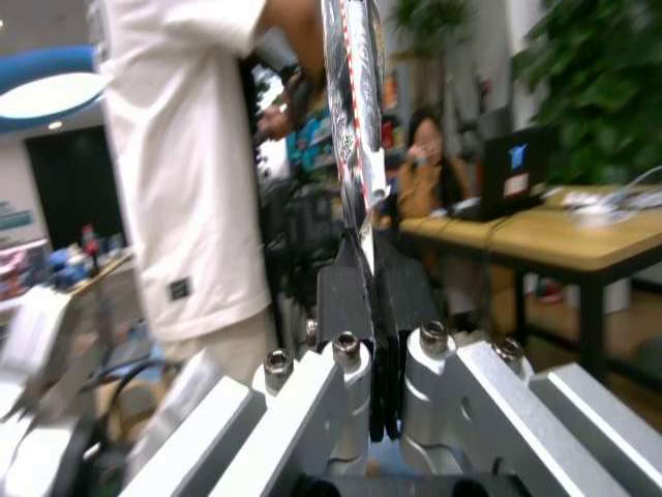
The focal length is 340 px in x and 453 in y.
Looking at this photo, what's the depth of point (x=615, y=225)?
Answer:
around 1.029 metres
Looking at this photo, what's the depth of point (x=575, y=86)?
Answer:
around 2.048 metres
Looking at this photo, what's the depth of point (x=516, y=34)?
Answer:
around 2.422 metres
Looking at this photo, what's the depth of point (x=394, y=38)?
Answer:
around 3.547 metres
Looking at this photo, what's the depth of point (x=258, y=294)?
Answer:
around 0.746 metres
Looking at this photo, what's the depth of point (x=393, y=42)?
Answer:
around 3.555 metres
